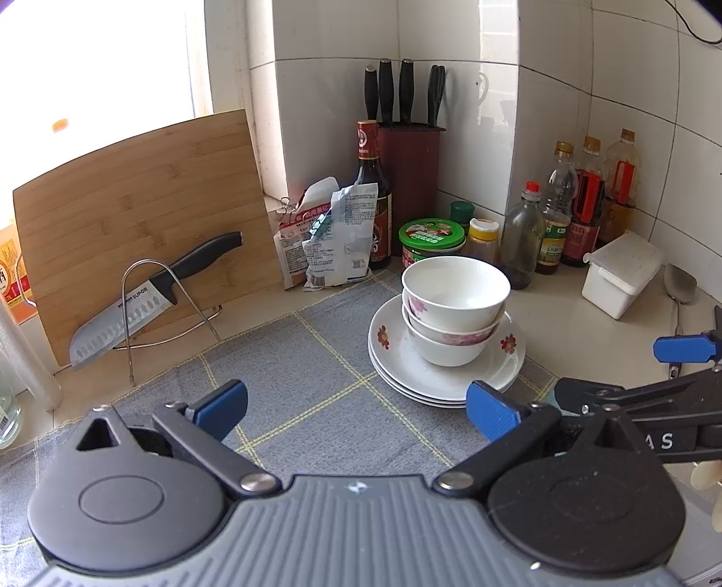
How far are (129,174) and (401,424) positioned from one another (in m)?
0.45

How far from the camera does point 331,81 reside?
47.4cm

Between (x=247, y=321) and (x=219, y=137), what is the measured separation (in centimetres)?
26.8

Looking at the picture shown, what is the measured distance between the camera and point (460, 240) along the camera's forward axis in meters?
0.49

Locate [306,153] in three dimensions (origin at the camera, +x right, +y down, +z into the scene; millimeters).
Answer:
(-85, -250, 520)

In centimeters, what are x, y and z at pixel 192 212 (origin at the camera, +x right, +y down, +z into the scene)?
(-21.2, -11.8, 38.8)

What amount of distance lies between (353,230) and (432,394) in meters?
0.29

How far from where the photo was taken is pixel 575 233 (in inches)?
21.13

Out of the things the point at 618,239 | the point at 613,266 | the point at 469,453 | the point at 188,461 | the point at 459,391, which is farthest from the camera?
the point at 618,239

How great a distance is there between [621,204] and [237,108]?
2.670 feet

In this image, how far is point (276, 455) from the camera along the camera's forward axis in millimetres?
309

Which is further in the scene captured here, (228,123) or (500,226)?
(500,226)

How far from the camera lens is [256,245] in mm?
439

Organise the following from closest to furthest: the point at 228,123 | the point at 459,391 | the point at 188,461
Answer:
the point at 188,461 → the point at 459,391 → the point at 228,123

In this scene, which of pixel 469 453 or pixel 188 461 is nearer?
pixel 188 461

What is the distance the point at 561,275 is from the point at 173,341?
2.213 feet

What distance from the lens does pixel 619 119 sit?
21.22 inches

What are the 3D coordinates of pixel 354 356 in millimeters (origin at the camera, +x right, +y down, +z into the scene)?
(-4, 65, 419)

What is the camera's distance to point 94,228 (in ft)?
1.07

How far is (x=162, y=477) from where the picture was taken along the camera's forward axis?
55 mm

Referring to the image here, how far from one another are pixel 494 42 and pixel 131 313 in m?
0.64

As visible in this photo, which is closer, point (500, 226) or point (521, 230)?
point (521, 230)

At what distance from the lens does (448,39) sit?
0.42m
